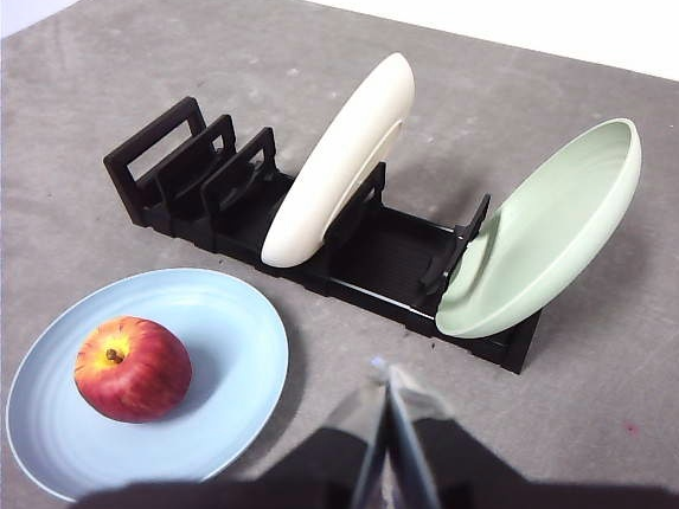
Find the distance between the rack at [379, 259] and the camera.
(A) 959 mm
(B) 3516 mm
(C) 1836 mm
(D) 501 mm
Answer: (D) 501 mm
How wide does the hand have to open to take the apple at [132, 367]?
(A) 153 mm
(B) 19 mm
(C) 76 mm
(D) 37 mm
Answer: (C) 76 mm
What's the z-distance of the blue plate at [226, 349] from the camera?
(A) 433 mm
(B) 1921 mm
(C) 912 mm
Answer: (A) 433 mm
